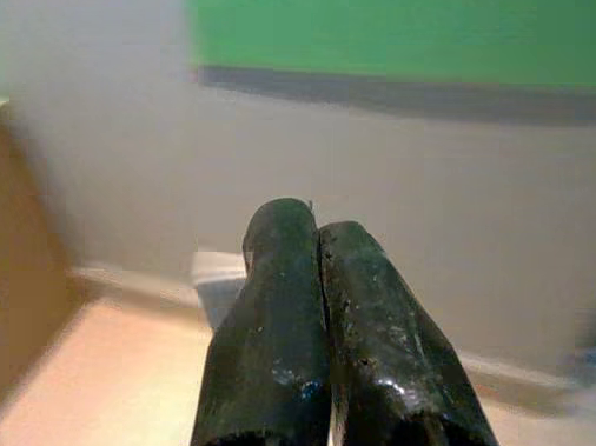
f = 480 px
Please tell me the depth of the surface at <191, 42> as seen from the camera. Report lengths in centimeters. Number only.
58.5
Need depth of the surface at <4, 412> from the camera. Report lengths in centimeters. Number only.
82.8
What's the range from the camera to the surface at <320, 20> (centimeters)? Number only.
52.4
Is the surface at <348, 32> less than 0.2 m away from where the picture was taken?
no
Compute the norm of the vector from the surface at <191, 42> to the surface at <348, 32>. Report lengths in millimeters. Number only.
199
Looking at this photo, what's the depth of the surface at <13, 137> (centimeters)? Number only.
79.2
